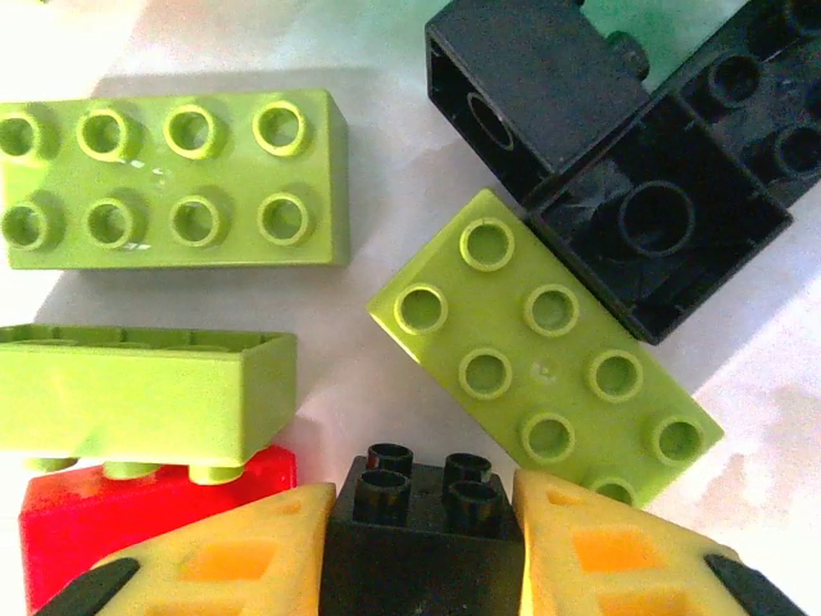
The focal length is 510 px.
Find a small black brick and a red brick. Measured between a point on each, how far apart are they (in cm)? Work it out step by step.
Small black brick: pixel (422, 515), depth: about 8.1 cm
Red brick: pixel (77, 515), depth: about 8.6 cm
Offset in the image plane: about 5.9 cm
Depth offset = 8.6 - 8.1 = 0.5 cm
Straight-line distance = sqrt(offset in the image plane^2 + depth offset^2) = sqrt(5.9^2 + 0.5^2) = 5.9 cm
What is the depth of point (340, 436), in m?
0.114
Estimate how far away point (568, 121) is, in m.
0.076
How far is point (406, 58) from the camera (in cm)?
10.8
